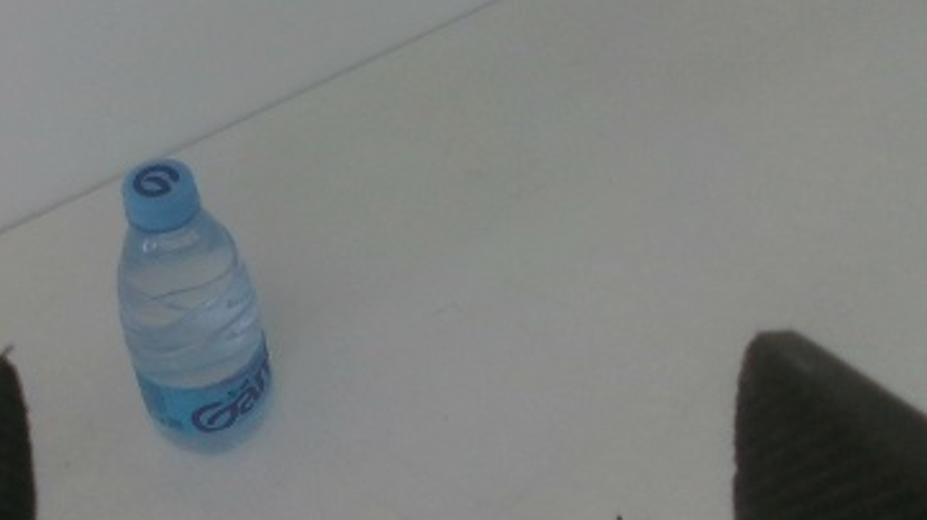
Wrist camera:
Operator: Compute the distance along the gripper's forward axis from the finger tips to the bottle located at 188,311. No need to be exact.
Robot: 35 centimeters.
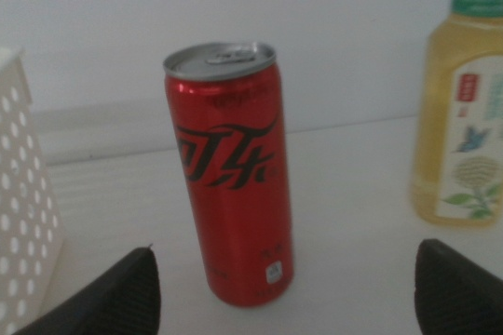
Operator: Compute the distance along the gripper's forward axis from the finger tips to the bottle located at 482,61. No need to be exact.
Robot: 15 centimeters.
